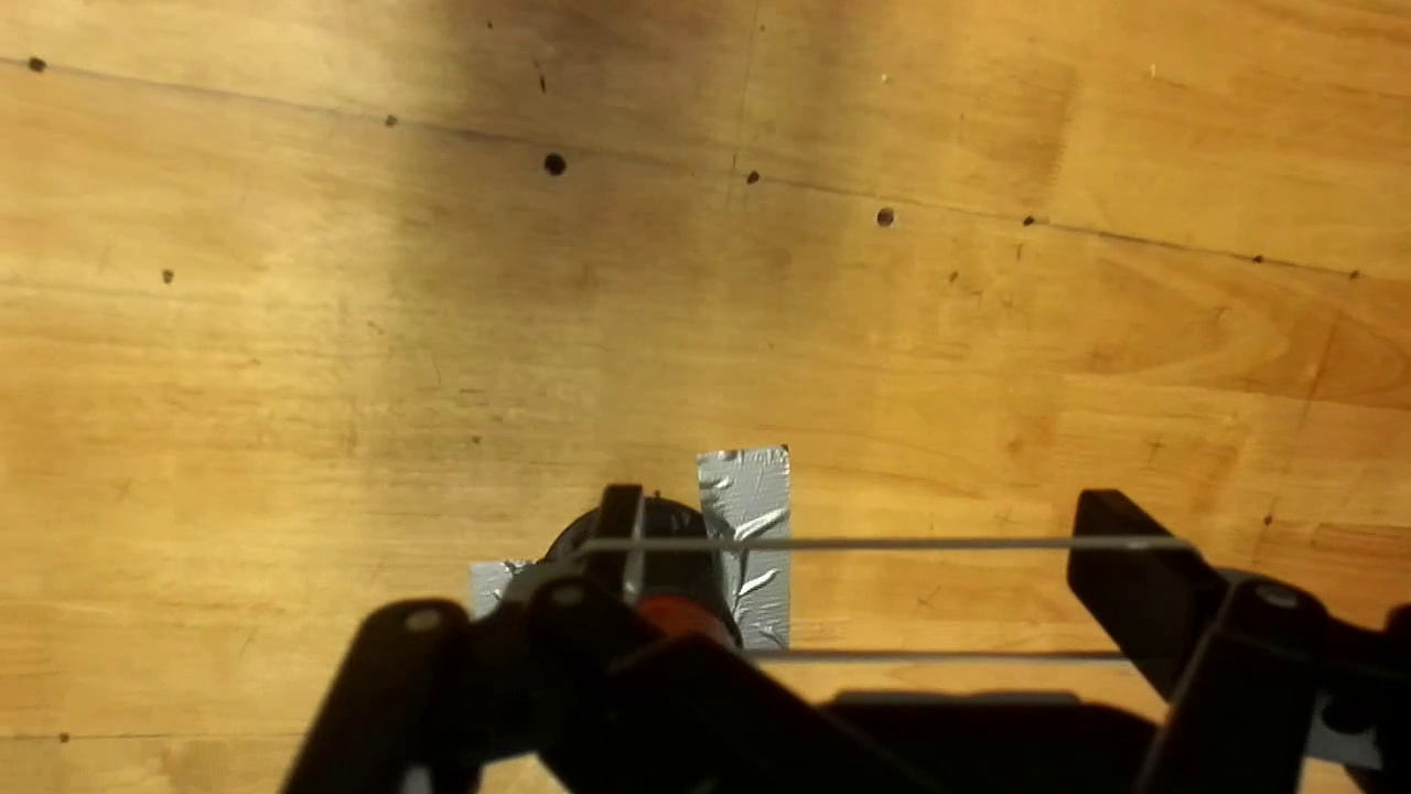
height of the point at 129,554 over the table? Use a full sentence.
The point at 129,554 is 0.0 cm above the table.
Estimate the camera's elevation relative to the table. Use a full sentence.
The camera is 37.9 cm above the table.
